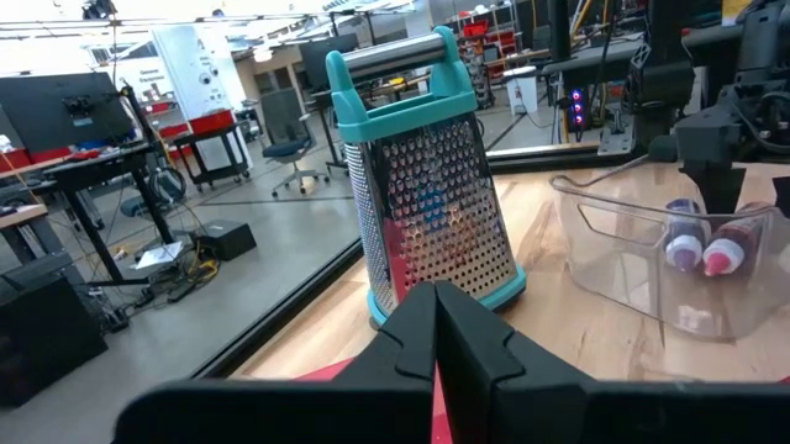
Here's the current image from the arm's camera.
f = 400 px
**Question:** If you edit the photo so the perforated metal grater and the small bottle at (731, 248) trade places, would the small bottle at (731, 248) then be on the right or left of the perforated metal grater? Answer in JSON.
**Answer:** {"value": "left"}

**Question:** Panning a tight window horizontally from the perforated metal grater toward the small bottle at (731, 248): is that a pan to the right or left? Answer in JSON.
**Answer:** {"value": "right"}

